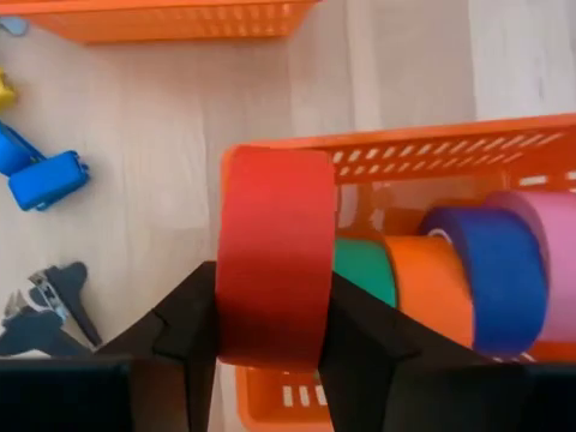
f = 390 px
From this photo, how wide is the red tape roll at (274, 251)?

Edge to edge, the red tape roll at (274, 251) spans 2.4 centimeters.

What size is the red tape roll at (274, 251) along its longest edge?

A ruler laid along the red tape roll at (274, 251) would read about 5.2 centimeters.

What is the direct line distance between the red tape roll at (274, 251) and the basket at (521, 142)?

The Euclidean distance from the red tape roll at (274, 251) to the basket at (521, 142) measures 13.5 centimeters.

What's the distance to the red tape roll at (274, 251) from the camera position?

Measured from the camera, the red tape roll at (274, 251) is 8.1 centimeters away.

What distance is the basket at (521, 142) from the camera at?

The camera's distance to the basket at (521, 142) comes out to 15.4 centimeters.

